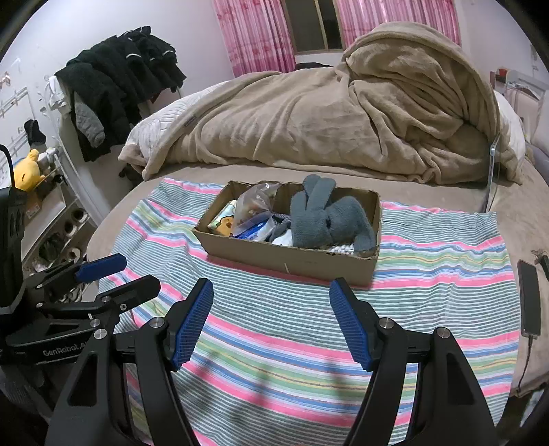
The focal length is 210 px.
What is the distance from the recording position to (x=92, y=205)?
1172 millimetres

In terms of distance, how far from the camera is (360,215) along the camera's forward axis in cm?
23.8

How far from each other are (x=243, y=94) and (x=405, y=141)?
54.2 centimetres

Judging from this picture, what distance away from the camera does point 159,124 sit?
0.617 meters

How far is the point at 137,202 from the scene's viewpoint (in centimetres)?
59.0

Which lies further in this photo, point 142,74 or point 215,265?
point 142,74

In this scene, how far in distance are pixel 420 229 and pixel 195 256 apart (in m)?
0.388

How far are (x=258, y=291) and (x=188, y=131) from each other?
57.5 centimetres

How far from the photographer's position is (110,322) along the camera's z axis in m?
0.087

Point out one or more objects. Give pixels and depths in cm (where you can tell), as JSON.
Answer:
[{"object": "yellow plush", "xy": [29, 170]}, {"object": "crumpled beige blanket", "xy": [343, 113], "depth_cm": 42.5}, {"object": "yellow duck", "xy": [223, 221], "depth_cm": 32.5}, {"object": "shallow cardboard box", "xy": [292, 257], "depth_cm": 25.0}, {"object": "cable", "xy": [529, 349]}, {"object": "clear plastic bag", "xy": [254, 202]}]

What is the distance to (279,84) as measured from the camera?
0.601 m

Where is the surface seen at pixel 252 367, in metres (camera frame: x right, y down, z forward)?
(-0.022, 0.169, 0.209)

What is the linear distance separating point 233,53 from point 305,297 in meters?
3.221

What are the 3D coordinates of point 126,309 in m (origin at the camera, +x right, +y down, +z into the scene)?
(-0.099, 0.058, 0.111)

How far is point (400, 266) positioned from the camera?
0.798 ft

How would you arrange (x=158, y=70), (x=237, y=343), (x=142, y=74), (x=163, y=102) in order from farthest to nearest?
(x=163, y=102), (x=158, y=70), (x=142, y=74), (x=237, y=343)

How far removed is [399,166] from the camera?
1.361 feet

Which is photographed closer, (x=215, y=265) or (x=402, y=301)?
(x=402, y=301)
